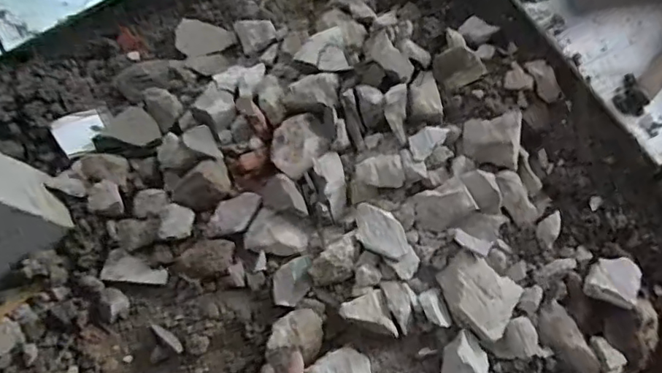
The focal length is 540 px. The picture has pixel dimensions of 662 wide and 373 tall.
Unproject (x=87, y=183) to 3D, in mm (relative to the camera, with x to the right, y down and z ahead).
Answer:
(-265, -3, 637)

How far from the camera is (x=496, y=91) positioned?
58.7 cm

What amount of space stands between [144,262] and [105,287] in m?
0.046

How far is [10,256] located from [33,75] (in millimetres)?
205

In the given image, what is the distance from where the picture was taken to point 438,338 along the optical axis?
0.553m

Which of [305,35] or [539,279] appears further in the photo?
[305,35]

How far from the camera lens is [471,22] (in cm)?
61.6

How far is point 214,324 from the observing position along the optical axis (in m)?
0.575

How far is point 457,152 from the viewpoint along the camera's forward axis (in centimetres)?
58.7

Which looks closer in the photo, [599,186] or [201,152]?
[599,186]

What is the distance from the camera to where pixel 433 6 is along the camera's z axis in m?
0.643

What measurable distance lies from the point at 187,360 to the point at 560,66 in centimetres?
50.4

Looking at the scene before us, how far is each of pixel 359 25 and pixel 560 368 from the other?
0.451m

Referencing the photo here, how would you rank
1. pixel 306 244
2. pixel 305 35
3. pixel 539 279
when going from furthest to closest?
pixel 305 35 > pixel 306 244 > pixel 539 279

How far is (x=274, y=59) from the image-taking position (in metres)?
0.671

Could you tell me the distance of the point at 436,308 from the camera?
0.527 metres

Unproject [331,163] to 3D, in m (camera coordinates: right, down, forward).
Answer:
(0.004, -0.025, 0.596)

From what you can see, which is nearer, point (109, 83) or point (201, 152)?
point (201, 152)

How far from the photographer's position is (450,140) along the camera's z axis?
588 millimetres

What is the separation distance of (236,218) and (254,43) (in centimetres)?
21.6

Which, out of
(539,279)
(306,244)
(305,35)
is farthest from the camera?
(305,35)

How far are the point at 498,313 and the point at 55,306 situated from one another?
46.7 centimetres

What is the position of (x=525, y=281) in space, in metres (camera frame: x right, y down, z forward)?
(0.209, 0.102, 0.550)
